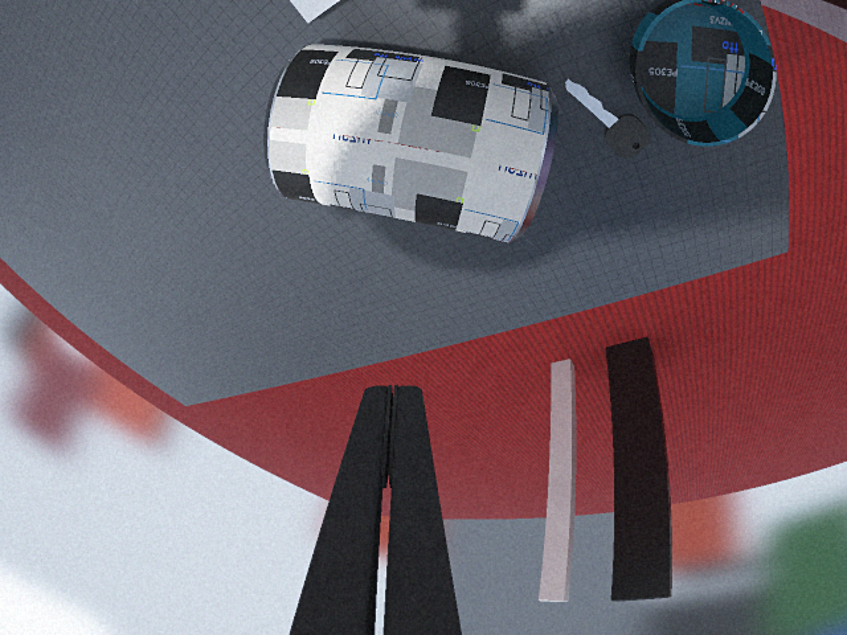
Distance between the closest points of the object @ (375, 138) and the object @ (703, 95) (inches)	1.4
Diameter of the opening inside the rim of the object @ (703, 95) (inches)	2.6
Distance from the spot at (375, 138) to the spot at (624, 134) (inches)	5.1
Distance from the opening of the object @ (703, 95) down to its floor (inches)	0.8
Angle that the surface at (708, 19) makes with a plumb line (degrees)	90
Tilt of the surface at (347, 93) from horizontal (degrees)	47
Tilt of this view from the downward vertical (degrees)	52
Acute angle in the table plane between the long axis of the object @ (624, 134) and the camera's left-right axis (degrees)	32
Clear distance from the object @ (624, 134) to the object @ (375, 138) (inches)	0.6
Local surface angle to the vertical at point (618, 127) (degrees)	88
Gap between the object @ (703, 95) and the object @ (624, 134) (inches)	0.4
